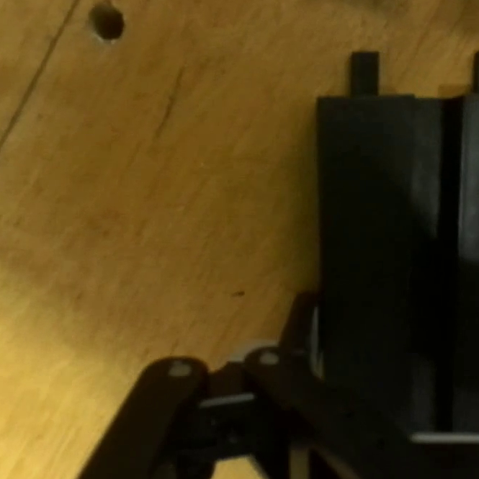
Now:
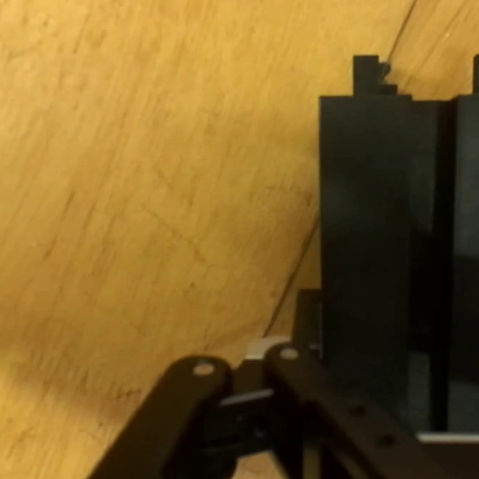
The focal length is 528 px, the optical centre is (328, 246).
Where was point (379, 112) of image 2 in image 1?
moved
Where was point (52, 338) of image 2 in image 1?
out of view
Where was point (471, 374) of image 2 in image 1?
moved
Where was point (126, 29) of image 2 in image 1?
out of view
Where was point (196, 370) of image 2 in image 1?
on the gripper
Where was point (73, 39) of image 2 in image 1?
out of view
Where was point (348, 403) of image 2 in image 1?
on the gripper
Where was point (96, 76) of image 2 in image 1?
out of view
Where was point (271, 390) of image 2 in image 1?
on the gripper
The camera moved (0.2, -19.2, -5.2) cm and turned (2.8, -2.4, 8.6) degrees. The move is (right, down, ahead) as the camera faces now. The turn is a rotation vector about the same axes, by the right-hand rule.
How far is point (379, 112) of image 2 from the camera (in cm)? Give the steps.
Match in image 1: it moved, so can't triangulate
Depth: about 14.5 cm
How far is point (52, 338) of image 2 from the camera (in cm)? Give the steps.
Match in image 1: out of view, so can't triangulate
Depth: about 18.2 cm
